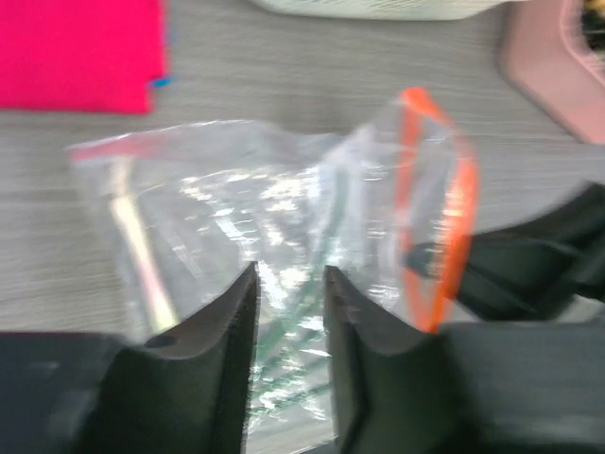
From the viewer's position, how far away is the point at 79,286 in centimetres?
25.4

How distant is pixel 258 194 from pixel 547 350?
281 mm

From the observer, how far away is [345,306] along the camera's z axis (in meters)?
0.100

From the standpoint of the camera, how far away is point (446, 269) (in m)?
0.232

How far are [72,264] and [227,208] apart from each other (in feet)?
0.375

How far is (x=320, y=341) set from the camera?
32.3 cm

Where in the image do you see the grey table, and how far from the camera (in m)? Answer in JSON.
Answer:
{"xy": [284, 85], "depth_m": 0.328}

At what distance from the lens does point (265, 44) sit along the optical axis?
32.2 centimetres

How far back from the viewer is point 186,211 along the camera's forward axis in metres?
0.281

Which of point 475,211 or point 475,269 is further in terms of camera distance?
point 475,211

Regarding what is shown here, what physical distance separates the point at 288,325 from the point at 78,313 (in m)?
0.156

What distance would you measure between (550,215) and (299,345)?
20.8 cm

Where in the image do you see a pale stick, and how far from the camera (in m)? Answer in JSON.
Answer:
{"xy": [142, 250], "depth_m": 0.266}

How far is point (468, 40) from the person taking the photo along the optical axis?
1.421 feet

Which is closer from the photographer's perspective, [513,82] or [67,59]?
[67,59]

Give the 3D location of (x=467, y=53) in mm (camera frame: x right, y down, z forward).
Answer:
(192, -206, 431)

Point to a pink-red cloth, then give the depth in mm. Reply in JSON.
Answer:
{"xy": [76, 47], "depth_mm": 228}

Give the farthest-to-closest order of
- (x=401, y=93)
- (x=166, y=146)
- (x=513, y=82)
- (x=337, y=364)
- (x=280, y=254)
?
(x=513, y=82) > (x=401, y=93) > (x=280, y=254) > (x=166, y=146) > (x=337, y=364)

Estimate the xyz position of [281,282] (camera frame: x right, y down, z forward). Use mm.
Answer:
(-19, 45, 312)

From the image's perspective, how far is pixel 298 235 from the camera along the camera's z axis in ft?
1.048

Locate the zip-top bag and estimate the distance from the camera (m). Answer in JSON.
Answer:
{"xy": [227, 199], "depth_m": 0.295}
